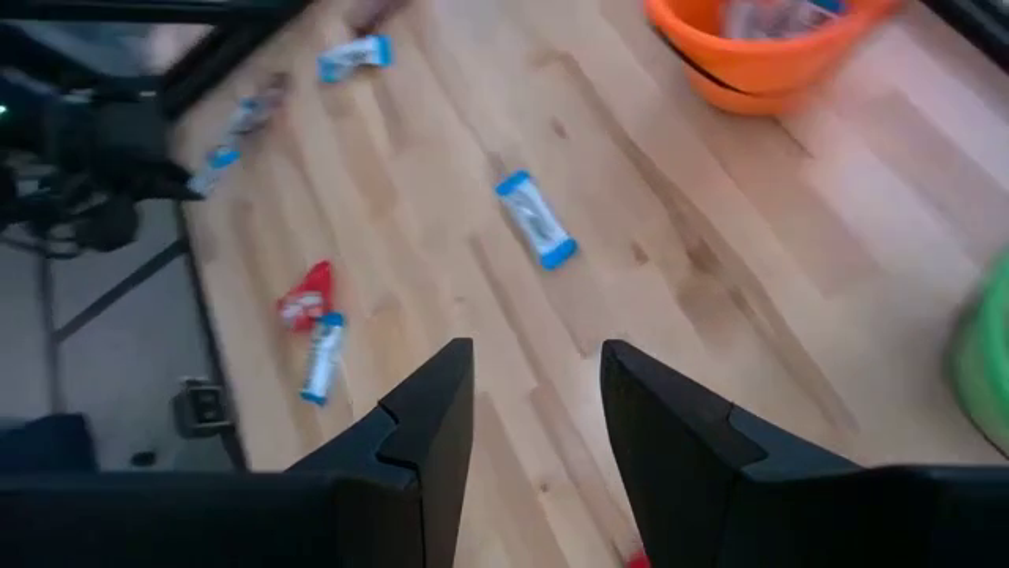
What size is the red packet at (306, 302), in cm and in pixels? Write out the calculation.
Real size ≈ 6.6 cm
Opposite edges: (284, 324), (331, 279)
Size in the image = √((331 - 284)² + (324 - 279)²) = 65 px
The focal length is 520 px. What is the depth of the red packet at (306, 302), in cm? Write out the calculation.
Depth = focal length × real size / size in the image = 520 × 6.6 / 65 = 52.8 cm
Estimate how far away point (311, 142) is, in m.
0.601
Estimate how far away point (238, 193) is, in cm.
63.1
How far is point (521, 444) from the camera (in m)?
0.429
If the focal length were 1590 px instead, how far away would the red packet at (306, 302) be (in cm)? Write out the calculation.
Depth = focal length × real size / size in the image = 1590 × 6.6 / 65 = 161.4 cm
